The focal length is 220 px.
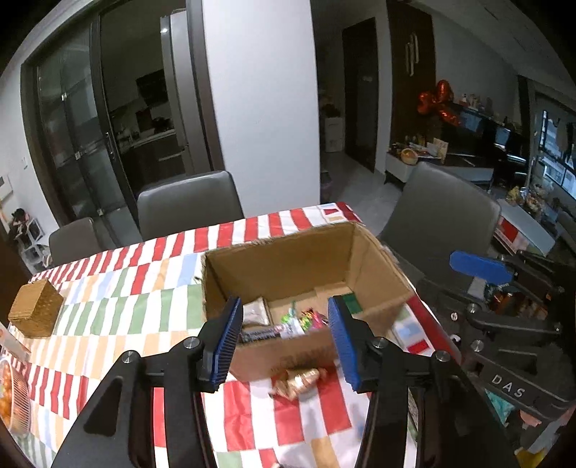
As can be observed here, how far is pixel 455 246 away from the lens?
55.2 centimetres

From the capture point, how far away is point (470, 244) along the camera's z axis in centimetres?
49.8

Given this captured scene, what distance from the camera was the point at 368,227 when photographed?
5.766ft

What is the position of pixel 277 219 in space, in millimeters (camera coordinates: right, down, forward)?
(-22, -72, 620)

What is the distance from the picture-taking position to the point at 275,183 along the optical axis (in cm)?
139.8

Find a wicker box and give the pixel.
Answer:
[34, 313]

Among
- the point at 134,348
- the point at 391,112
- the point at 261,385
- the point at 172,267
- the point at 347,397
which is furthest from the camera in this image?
the point at 391,112

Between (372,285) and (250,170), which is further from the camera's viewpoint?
(250,170)

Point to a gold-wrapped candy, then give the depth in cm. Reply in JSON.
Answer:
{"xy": [301, 382], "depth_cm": 24.1}

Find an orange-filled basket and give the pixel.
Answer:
[11,400]

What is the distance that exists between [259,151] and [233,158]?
0.520ft

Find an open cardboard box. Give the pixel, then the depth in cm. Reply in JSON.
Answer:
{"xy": [288, 266], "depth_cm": 34.5}

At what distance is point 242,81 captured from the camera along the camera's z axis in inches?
37.23

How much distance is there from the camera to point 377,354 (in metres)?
0.066

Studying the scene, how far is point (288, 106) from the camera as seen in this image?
1.091m

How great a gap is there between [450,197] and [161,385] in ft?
2.566

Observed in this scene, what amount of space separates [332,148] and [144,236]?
326.8cm

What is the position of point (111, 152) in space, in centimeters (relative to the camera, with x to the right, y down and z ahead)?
(-115.9, -61.5, 103.3)

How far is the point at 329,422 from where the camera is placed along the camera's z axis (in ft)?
0.757

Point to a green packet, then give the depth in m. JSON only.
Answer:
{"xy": [293, 319], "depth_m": 0.346}

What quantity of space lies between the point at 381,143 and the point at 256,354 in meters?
2.699

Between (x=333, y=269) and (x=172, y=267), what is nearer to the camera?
(x=333, y=269)
